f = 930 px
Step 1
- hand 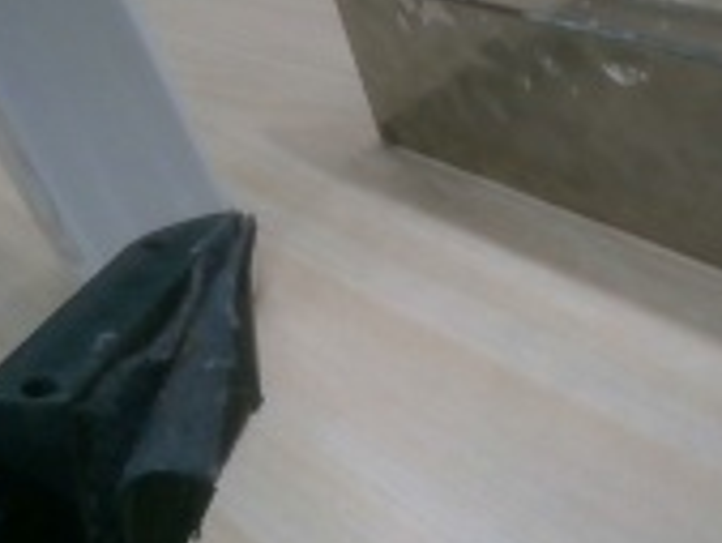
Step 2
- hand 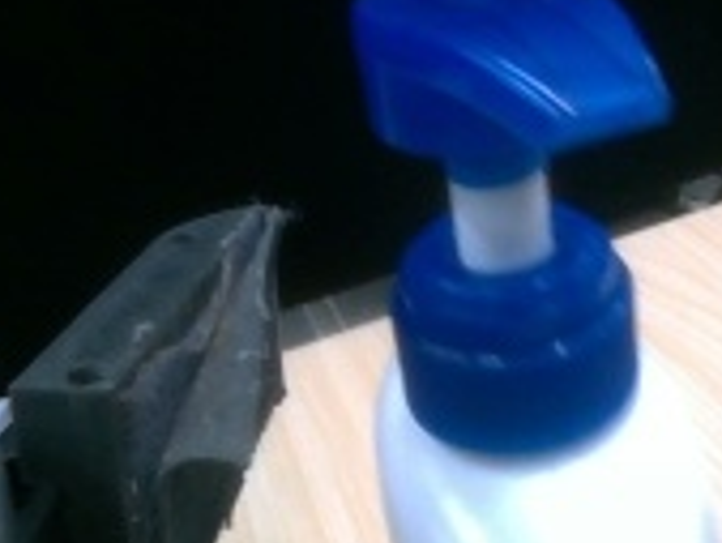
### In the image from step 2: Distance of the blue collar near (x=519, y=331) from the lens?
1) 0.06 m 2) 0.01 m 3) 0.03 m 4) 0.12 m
4

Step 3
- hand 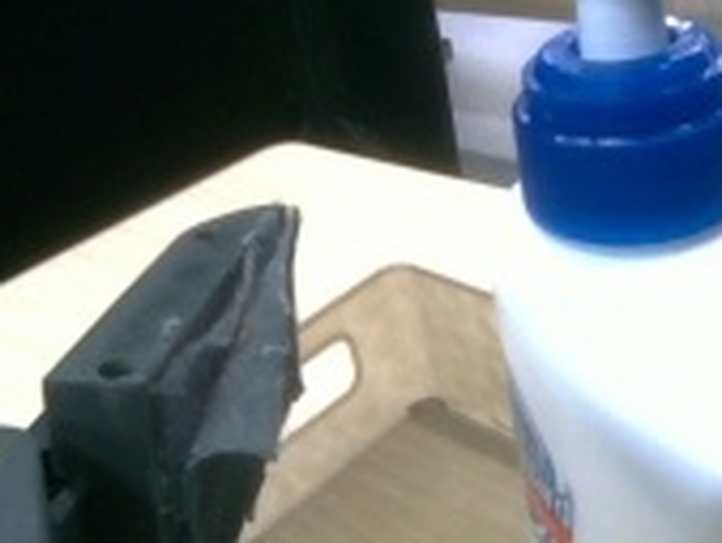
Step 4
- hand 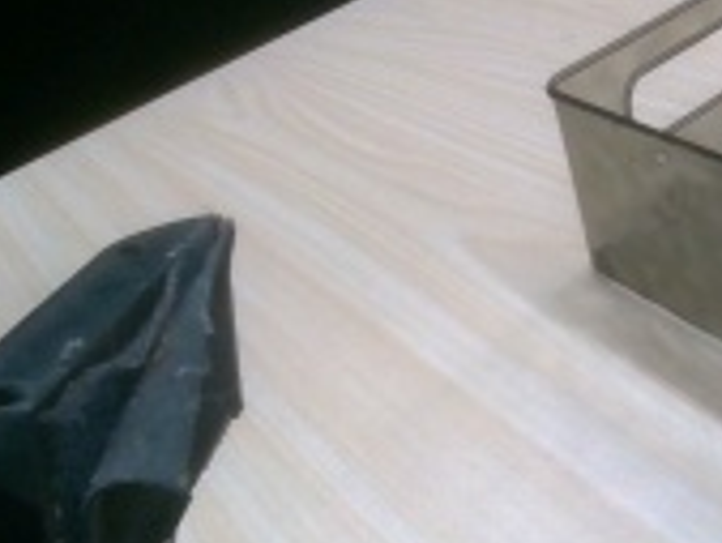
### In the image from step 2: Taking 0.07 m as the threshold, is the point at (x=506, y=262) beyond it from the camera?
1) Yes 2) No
1

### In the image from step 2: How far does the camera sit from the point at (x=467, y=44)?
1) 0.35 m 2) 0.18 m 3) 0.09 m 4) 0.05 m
3

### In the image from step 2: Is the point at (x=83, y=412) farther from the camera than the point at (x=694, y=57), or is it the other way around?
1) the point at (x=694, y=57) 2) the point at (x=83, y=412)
1

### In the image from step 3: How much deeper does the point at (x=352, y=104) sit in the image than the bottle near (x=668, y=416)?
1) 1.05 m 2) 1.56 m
2

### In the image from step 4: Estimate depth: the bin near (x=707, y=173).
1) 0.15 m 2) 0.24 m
2

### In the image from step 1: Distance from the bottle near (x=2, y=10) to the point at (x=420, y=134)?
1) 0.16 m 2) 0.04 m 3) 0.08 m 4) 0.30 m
1

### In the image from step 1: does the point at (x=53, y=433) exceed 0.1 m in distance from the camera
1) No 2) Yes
1

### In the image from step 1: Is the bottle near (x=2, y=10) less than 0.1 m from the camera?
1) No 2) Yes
1

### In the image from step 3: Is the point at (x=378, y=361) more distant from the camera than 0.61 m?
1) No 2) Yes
1

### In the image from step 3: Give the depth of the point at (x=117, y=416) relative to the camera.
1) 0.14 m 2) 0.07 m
2

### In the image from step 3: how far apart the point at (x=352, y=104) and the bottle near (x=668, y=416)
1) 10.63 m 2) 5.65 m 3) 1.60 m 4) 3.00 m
3

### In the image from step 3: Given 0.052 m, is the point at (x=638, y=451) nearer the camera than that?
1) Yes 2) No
2

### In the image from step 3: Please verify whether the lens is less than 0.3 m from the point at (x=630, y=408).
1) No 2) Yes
2

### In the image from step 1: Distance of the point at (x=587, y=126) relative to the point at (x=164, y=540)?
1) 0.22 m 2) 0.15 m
1

